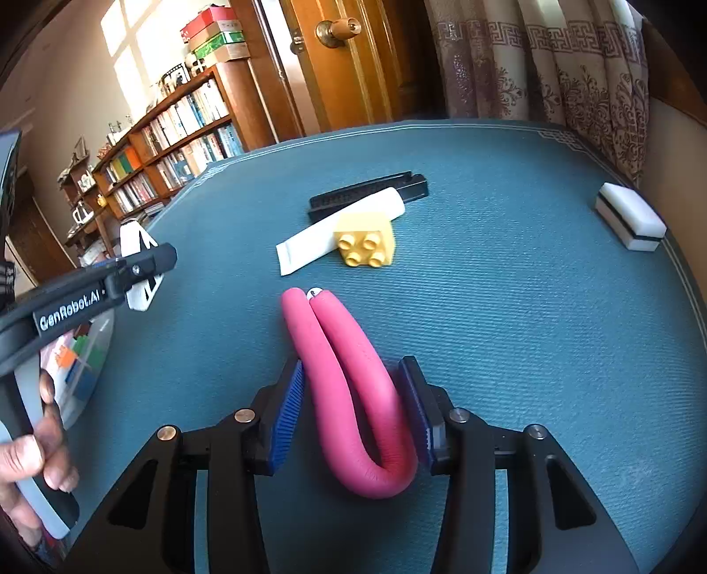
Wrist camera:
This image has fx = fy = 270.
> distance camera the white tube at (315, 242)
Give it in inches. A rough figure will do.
Roughly 7 inches.
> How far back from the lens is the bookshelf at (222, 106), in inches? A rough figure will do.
Roughly 36 inches.
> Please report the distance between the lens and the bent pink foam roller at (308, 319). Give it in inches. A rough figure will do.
Roughly 5 inches.
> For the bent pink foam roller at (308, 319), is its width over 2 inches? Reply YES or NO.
NO.
